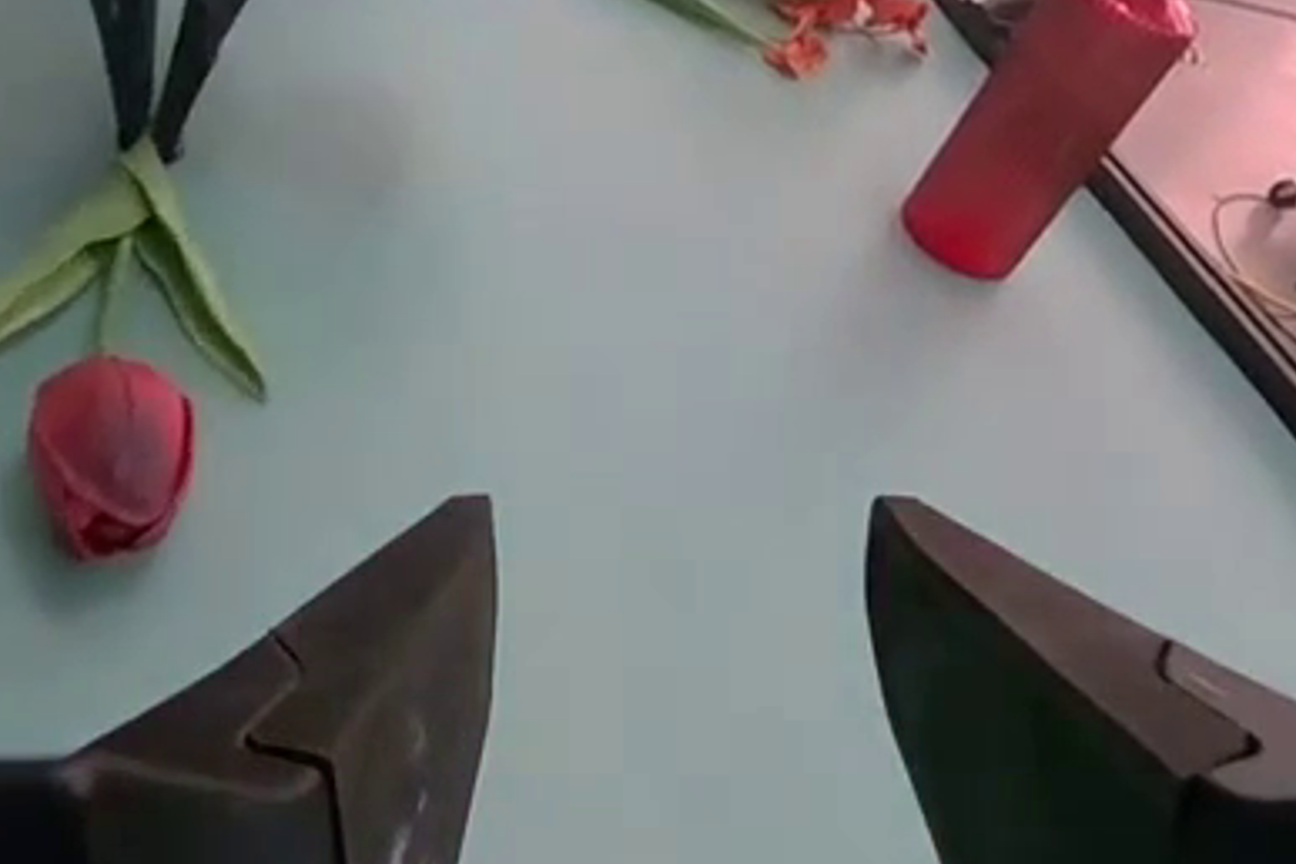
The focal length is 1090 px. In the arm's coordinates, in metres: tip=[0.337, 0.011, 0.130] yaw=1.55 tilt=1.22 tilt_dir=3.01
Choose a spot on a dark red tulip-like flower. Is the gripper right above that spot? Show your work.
Dark red tulip-like flower: at (108, 453)
Where the gripper would land: below the picture
Gap right in the picture ≈ -0.084 m
Gap up in the picture ≈ 0.081 m
Picture right, in the arm's axes = (cos(yaw), sin(yaw)) = (cos(1.55), sin(1.55)) = (0.021, 1.000)
Picture up, in the arm's axes = (-sin(yaw), cos(yaw)) = (-1.000, 0.021)
Move = gap right * picture right + gap up * picture up = -0.084 * (0.021, 1.000) + 0.081 * (-1.000, 0.021) = (-0.083, -0.082) m
Target = tip + move = (0.337, 0.011) + (-0.083, -0.082) = (0.254, -0.071) m
Length of the move = sqrt((-0.083)^2 + (-0.082)^2) = 0.117 m
Lined up (within 0.02 m)? 0.117 >= 0.02, so no
